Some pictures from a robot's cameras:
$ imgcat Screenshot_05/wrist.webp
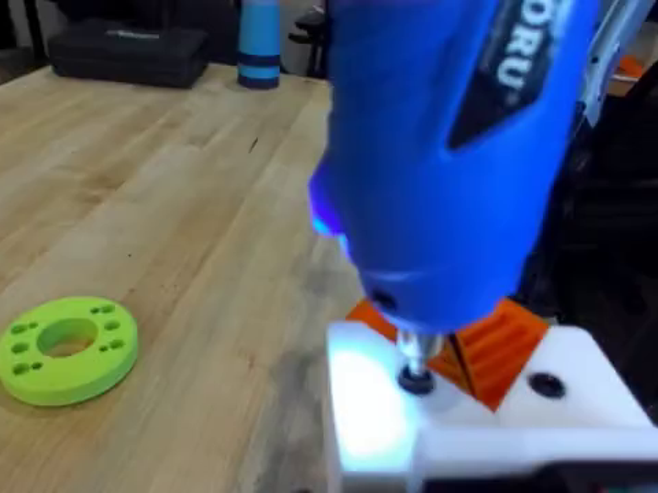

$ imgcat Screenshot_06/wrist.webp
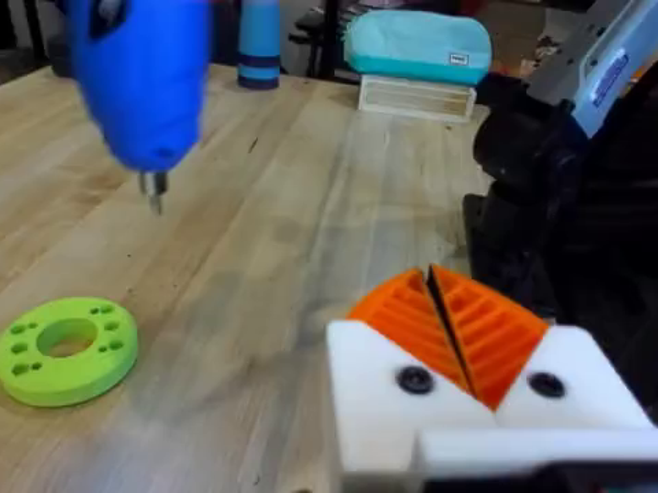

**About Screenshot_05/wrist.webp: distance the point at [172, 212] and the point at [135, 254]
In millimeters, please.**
As the crow flies, the point at [172, 212] to the point at [135, 254] is 77 mm.

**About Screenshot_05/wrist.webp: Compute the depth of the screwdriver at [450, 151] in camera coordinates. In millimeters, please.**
Along the camera's viewing axis, the screwdriver at [450, 151] is 78 mm out.

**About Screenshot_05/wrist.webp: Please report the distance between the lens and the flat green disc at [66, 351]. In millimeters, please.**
The flat green disc at [66, 351] has a depth from the camera of 340 mm.

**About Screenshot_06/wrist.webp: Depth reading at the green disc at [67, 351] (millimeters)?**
Looking through the camera, the green disc at [67, 351] is about 340 mm away.

